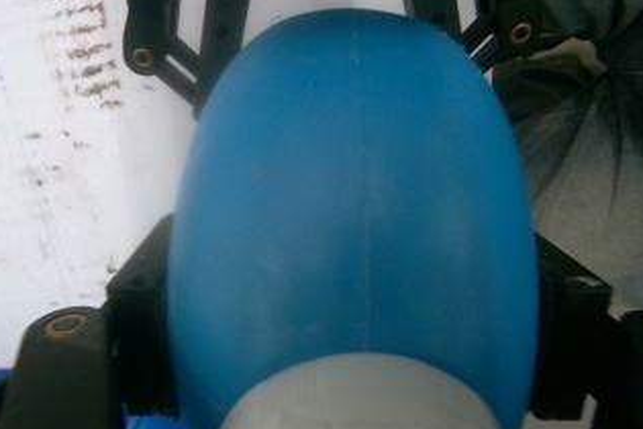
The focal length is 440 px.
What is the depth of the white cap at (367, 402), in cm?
5.7
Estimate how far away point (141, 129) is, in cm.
28.1
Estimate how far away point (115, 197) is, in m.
0.297
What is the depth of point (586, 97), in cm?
42.3
